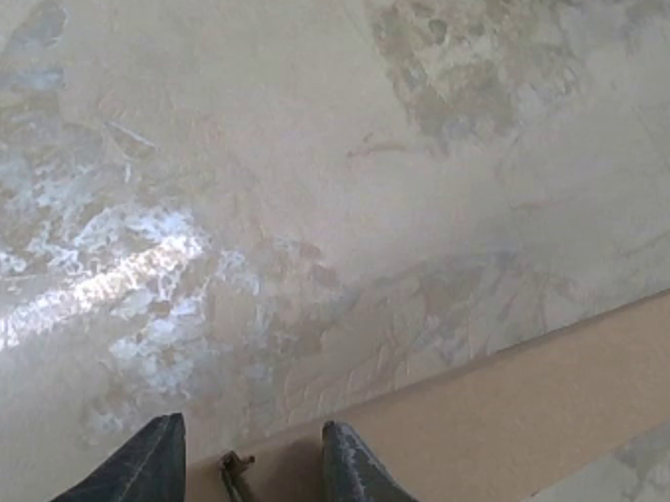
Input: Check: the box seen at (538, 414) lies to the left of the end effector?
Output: No
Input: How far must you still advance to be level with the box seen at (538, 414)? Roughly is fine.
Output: 0.02 m
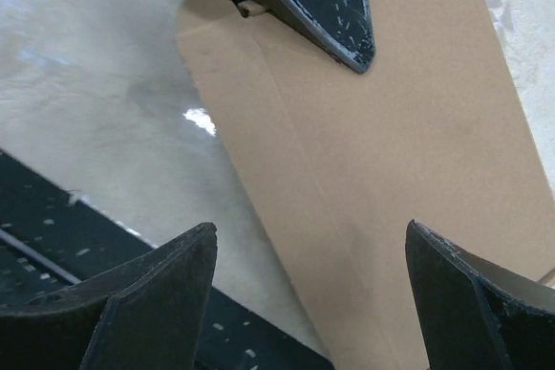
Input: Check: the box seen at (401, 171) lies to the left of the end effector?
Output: No
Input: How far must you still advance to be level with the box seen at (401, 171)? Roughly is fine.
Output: 0.04 m
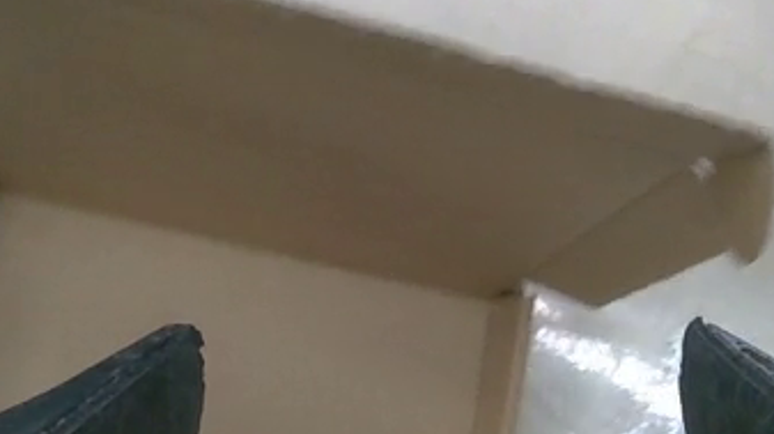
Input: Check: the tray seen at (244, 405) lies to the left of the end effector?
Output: Yes
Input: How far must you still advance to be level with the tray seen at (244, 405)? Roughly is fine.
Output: 0.09 m
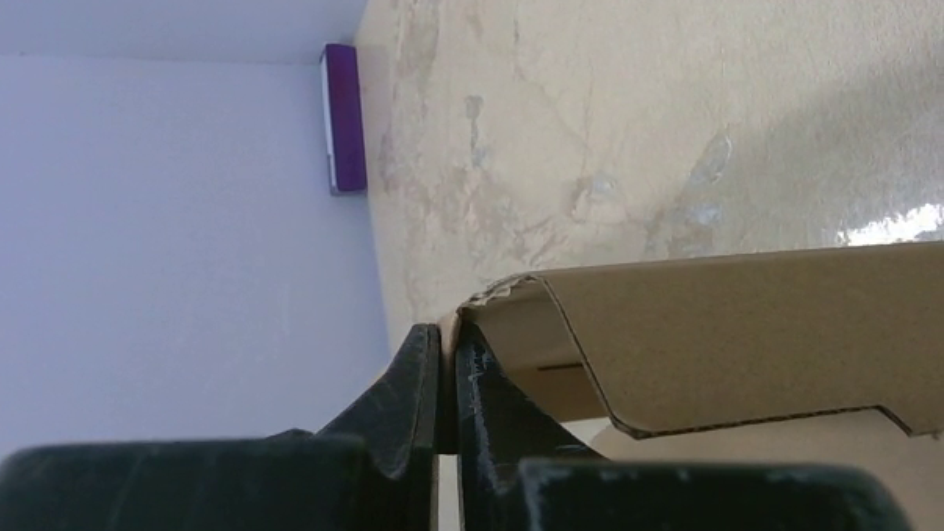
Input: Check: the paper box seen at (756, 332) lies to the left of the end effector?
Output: No
